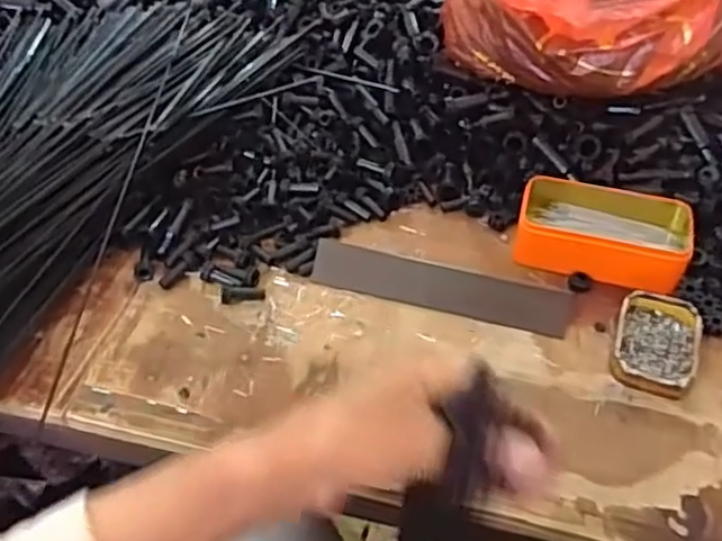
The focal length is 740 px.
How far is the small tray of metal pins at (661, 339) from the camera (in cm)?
59.2
